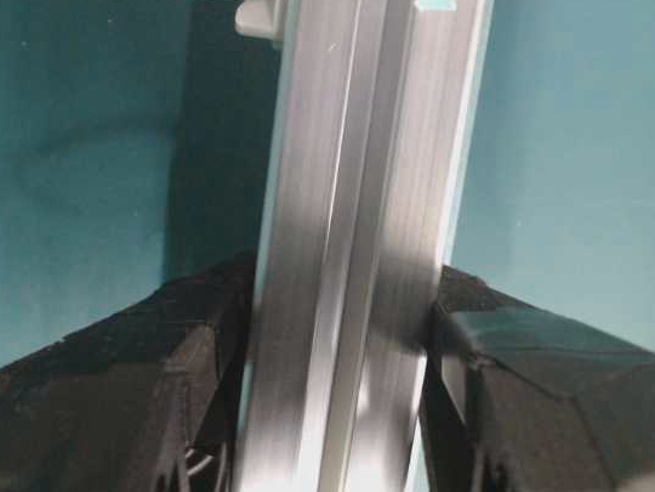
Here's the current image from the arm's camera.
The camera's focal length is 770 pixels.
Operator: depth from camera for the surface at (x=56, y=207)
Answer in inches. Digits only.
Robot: 6.6
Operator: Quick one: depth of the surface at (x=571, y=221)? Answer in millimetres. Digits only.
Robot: 179
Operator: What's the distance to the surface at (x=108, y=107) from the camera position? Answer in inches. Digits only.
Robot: 6.4
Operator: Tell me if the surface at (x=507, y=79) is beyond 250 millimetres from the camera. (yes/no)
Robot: no
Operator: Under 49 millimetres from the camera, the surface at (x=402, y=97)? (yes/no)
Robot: no
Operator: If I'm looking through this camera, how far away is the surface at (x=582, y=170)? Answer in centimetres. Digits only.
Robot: 17.6
